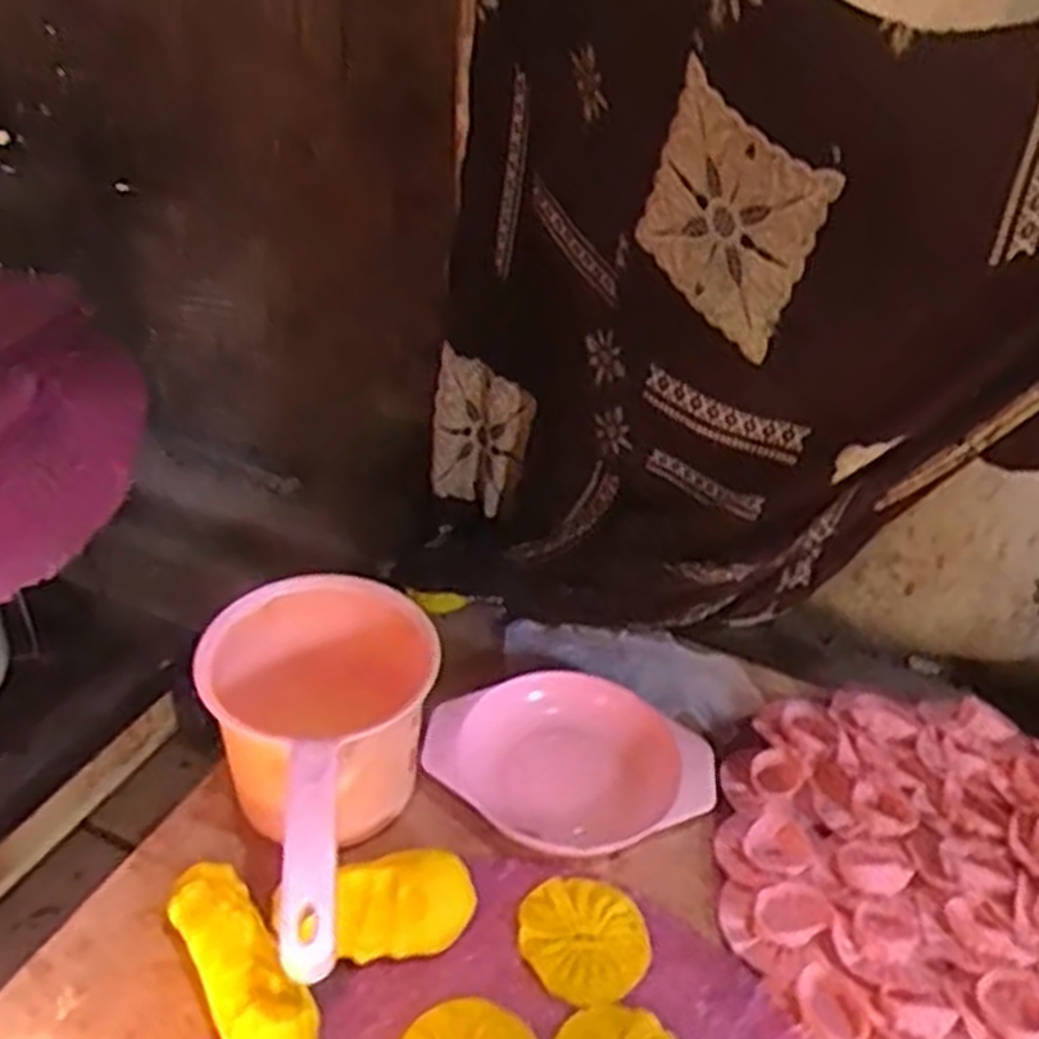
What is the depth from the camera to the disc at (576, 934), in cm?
60.8
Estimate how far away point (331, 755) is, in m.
0.54
